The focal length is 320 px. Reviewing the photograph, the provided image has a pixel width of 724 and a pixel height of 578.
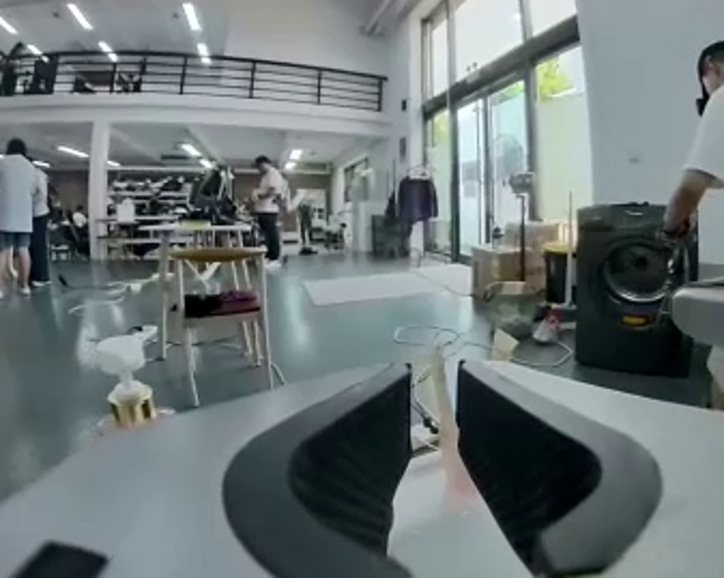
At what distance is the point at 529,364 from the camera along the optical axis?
1682 mm

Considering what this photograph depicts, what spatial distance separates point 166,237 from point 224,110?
431.4 centimetres

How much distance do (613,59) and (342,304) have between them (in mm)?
3042

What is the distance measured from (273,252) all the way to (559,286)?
3.725 m

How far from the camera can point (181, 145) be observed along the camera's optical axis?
605.3 centimetres

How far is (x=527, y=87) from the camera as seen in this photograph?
8.655 feet

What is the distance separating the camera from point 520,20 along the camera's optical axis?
7.951 feet

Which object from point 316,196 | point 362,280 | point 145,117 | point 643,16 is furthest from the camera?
point 316,196

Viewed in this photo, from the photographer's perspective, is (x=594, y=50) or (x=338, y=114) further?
(x=338, y=114)

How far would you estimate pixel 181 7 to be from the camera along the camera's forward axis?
430.8 centimetres

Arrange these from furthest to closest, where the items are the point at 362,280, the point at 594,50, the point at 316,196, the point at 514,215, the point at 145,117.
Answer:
the point at 316,196 > the point at 145,117 > the point at 362,280 > the point at 514,215 > the point at 594,50

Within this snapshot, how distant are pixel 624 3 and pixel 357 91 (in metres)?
4.925

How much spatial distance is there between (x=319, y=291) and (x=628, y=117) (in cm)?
318.3

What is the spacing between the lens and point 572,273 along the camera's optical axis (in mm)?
2097

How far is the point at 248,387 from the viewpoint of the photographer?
1630 mm

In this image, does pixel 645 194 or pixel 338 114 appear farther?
pixel 338 114

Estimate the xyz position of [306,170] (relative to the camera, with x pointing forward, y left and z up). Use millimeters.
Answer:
(6785, 1274, 2483)

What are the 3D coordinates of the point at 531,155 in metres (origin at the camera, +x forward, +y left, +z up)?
(2.854, -1.745, 1.335)

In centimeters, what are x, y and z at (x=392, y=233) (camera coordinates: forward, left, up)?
(535.8, -48.3, 91.2)

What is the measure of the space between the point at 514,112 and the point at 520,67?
0.528m

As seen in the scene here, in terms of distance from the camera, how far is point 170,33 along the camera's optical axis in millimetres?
4672

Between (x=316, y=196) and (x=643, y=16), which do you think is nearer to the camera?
(x=643, y=16)

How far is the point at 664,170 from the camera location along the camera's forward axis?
1.449 meters
